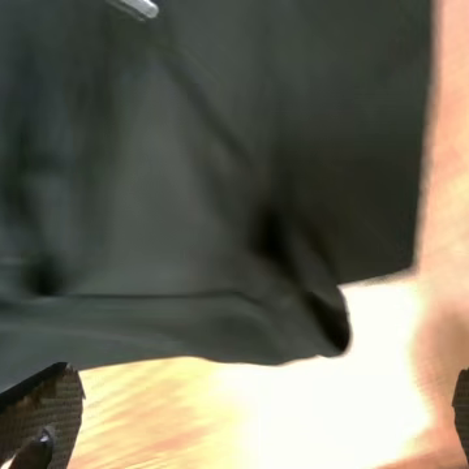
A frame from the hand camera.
left or right to line up w/ the garment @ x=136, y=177? left
How far does the TCP still need to travel forward to reach the level of the garment in centimeters? Leave out the unit. 12.7
Along the gripper frame's vertical axis, how far is the garment from where the gripper points in centimeters? Leave out the unit. Count up as positive. 0.9
